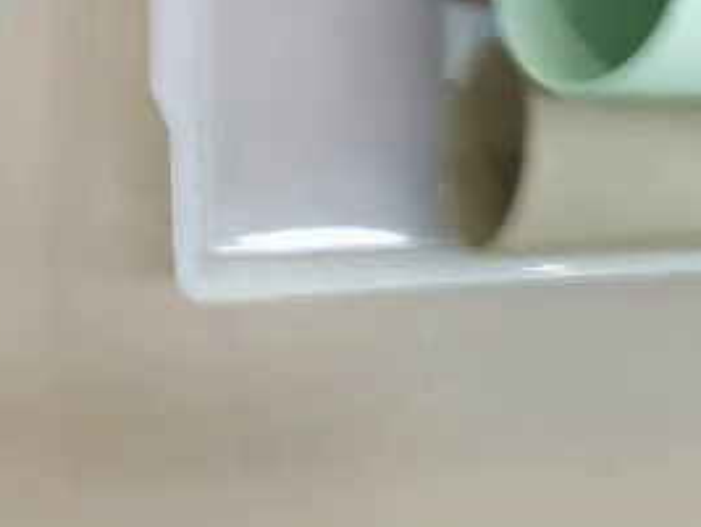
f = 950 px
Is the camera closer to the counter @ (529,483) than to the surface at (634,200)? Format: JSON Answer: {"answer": false}
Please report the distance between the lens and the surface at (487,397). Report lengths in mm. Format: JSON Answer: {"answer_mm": 418}
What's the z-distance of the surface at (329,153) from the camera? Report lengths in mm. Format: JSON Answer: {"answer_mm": 405}
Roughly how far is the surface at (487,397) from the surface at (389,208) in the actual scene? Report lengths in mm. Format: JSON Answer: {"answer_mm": 95}
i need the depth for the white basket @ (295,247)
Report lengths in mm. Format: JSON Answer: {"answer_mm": 403}
